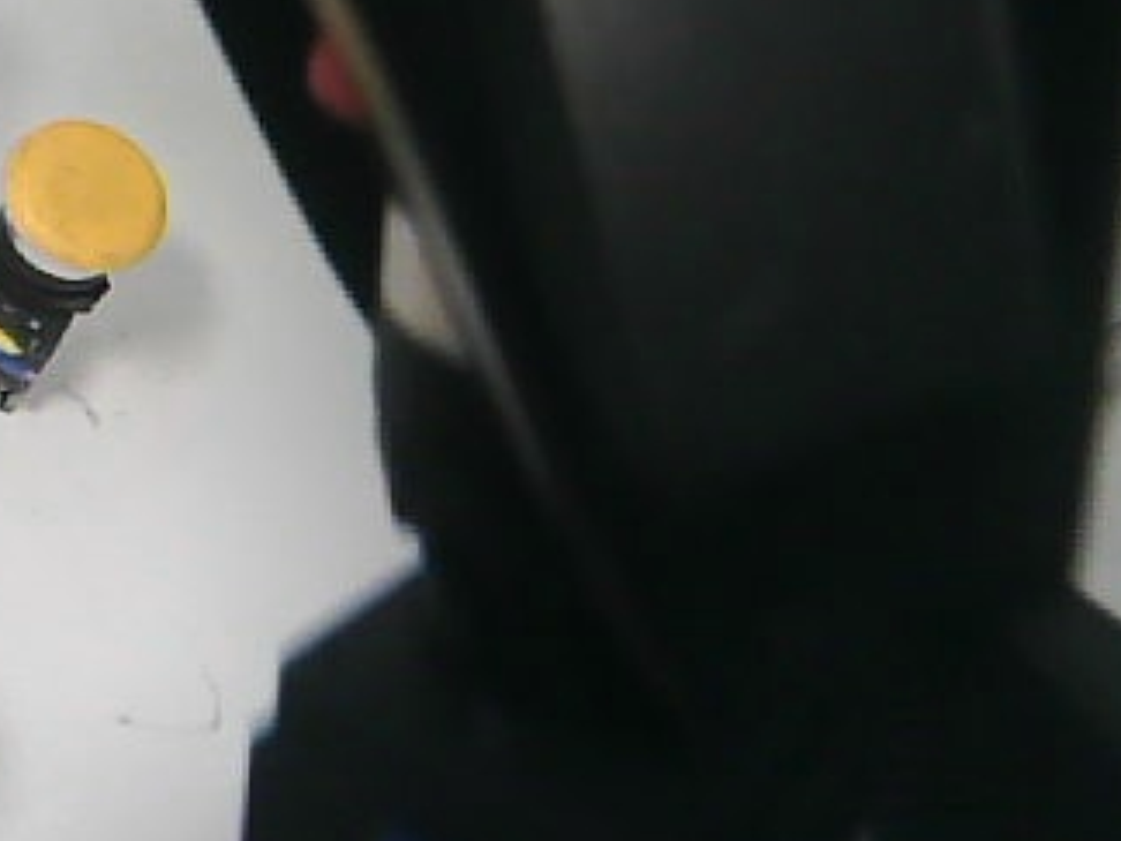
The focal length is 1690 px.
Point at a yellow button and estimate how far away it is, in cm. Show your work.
Location: (84, 188)
Edges: (5, 197), (164, 197)
Span in the image = 164 - 5 = 159 px
Actual span: about 3.6 cm
Distance = focal length * actual span / span in the image = 1690 * 3.6 / 159 = 38.3 cm
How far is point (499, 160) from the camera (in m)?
0.063
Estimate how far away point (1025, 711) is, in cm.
9.3
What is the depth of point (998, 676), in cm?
9.4
